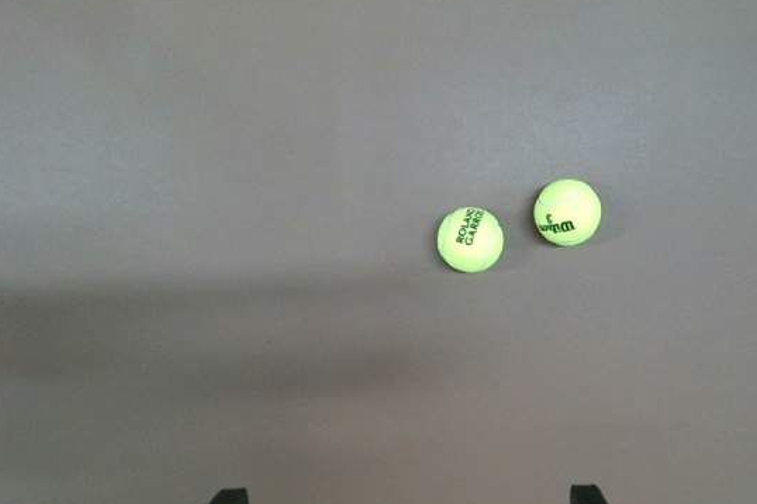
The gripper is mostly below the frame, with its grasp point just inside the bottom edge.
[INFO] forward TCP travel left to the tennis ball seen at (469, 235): 39.1 centimeters
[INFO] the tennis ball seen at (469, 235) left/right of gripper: right
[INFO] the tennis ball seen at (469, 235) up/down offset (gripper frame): 7.7 centimeters up
